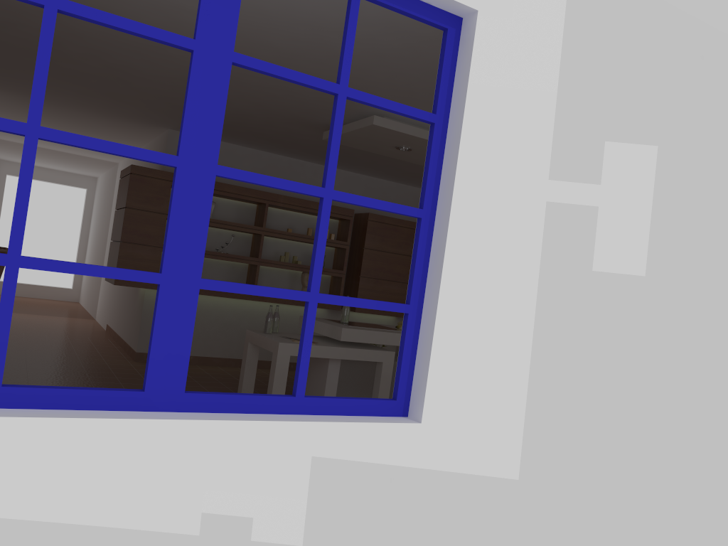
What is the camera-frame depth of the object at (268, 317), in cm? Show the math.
Opposite edges: (271, 305), (267, 333)
Physical size across the line of sight ≈ 23.4 cm
Size in pixels = √((271 - 267)² + (333 - 305)²) = 28 px
Focal length ≈ 630 px
Depth = focal length · physical size / size in pixels = 630 · 23.4 / 28 = 526.5 cm
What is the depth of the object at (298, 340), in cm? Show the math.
Opposite edges: (282, 338), (317, 342)
Physical size across the line of sight ≈ 27.5 cm
Size in pixels = √((317 - 282)² + (342 - 338)²) = 35 px
Depth = focal length · physical size / size in pixels = 630 · 27.5 / 35 = 495.0 cm
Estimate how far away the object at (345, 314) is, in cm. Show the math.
Opposite edges: (346, 305), (344, 324)
Physical size across the line of sight ≈ 15.4 cm
Size in pixels = √((346 - 344)² + (324 - 305)²) = 19 px
Depth = focal length · physical size / size in pixels = 630 · 15.4 / 19 = 510.6 cm
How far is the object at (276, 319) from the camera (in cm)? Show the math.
Opposite edges: (277, 304), (275, 333)
Physical size across the line of sight ≈ 23.8 cm
Size in pixels = √((277 - 275)² + (333 - 304)²) = 29 px
Depth = focal length · physical size / size in pixels = 630 · 23.8 / 29 = 517.0 cm
